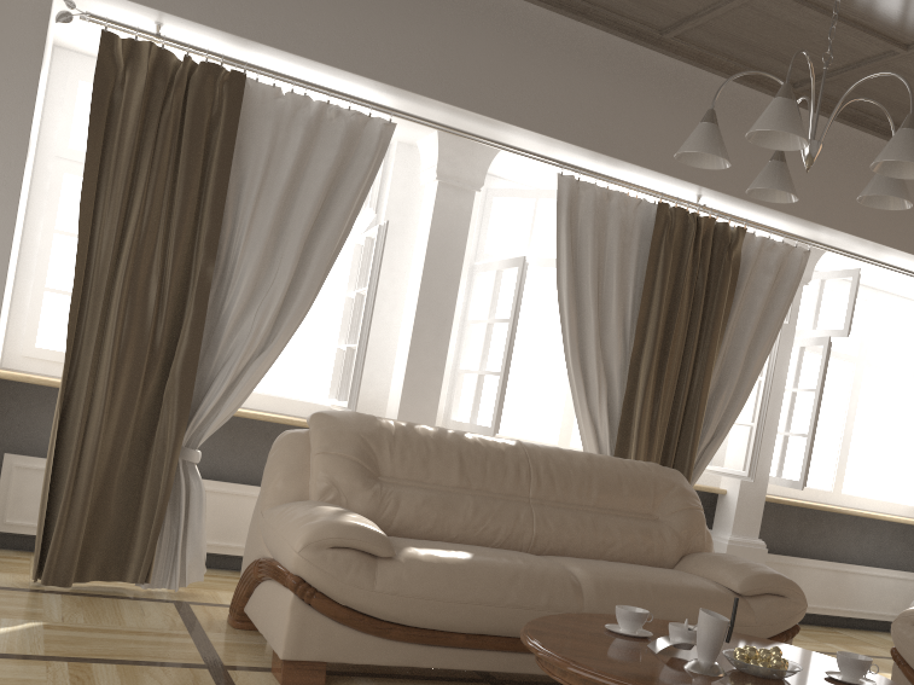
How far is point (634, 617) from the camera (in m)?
3.235
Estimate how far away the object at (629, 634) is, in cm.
326.6
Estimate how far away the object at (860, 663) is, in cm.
311.4
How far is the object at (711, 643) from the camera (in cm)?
289.3
